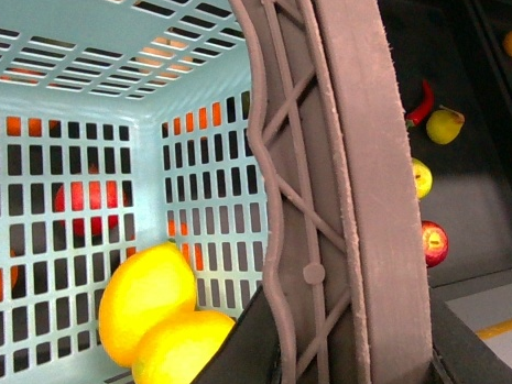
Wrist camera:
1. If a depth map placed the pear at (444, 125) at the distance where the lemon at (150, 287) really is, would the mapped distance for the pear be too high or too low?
Too low.
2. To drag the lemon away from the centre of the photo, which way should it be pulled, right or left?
Left.
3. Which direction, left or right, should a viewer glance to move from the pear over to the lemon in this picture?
Left.
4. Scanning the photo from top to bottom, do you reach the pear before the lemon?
Yes.
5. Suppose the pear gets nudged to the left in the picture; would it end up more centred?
Yes.
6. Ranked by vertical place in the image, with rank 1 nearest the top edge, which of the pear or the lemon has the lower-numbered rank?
The pear.
